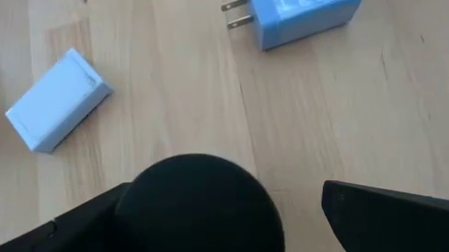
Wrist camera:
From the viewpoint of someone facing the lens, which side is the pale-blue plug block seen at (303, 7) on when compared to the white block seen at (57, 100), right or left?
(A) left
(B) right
(A) left
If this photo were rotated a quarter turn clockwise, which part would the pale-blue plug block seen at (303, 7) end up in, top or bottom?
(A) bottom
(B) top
(A) bottom
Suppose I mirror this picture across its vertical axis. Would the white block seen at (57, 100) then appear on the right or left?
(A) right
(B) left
(A) right
